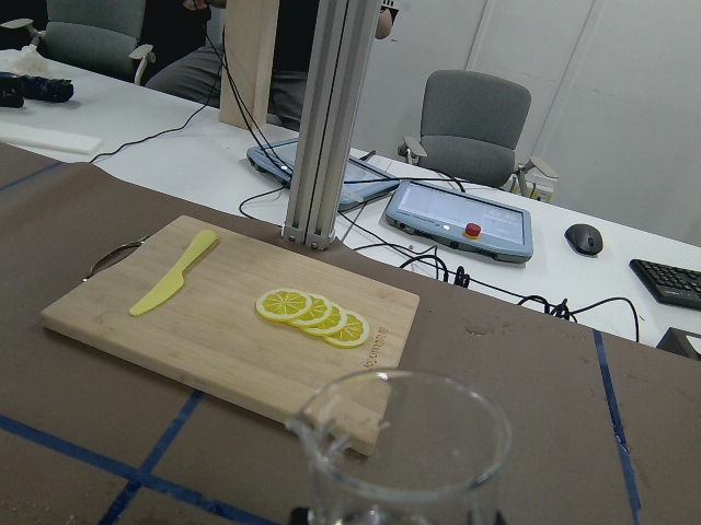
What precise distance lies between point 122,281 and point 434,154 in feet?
5.311

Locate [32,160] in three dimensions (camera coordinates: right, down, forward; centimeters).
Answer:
(-47.2, -14.9, 74.7)

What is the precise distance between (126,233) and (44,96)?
0.799 m

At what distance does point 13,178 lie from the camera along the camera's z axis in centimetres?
69.4

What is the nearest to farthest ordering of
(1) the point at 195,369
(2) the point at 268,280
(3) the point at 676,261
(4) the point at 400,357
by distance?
(1) the point at 195,369 → (4) the point at 400,357 → (2) the point at 268,280 → (3) the point at 676,261

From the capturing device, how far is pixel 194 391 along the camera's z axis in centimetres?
45.4

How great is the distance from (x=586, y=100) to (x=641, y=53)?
0.269 meters

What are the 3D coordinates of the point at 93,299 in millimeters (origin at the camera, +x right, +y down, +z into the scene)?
(-255, 38, 500)

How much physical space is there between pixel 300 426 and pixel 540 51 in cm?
243.9

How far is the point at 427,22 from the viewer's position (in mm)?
2268

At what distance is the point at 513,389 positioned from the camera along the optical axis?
53.8 centimetres

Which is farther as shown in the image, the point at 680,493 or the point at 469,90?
the point at 469,90

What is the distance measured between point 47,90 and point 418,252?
95.8cm

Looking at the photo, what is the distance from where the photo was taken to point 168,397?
1.452ft

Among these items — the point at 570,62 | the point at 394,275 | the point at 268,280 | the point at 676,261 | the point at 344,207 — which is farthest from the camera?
the point at 570,62

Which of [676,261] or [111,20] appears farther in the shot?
[111,20]

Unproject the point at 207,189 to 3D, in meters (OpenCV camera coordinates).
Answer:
(-0.284, -0.140, 0.999)

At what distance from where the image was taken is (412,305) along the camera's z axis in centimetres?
60.0

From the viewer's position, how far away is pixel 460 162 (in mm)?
2003

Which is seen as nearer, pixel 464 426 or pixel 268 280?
pixel 464 426

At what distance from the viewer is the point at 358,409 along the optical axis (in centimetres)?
15.3

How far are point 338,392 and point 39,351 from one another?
0.413 m

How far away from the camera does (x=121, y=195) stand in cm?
71.3
